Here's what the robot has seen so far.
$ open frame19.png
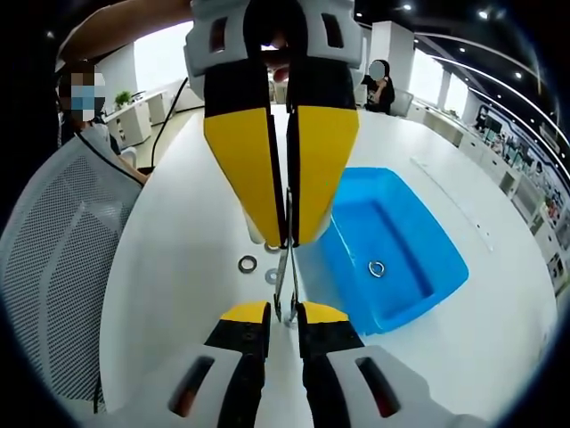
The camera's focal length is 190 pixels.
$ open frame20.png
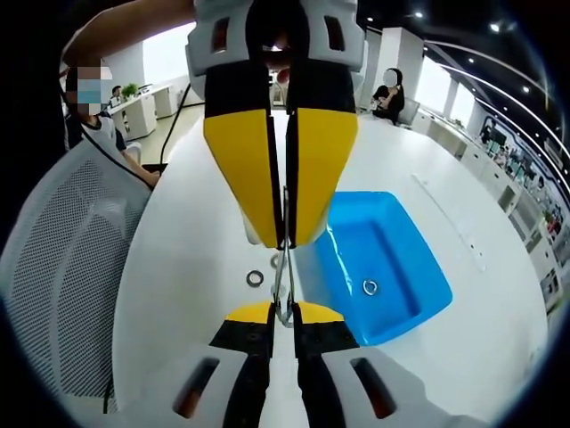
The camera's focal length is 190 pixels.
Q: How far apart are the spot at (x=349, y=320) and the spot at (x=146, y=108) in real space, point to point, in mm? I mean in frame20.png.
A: 3577 mm
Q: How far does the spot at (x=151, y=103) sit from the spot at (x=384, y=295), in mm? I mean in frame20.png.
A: 3778 mm
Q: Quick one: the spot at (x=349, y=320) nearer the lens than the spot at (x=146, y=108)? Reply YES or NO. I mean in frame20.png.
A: YES
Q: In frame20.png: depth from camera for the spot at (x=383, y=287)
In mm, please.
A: 187 mm
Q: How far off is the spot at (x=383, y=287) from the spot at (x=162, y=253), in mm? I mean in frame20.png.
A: 269 mm
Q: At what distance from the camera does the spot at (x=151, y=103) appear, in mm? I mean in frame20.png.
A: 2178 mm
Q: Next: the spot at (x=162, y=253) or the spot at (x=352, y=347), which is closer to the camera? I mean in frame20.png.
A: The spot at (x=352, y=347)
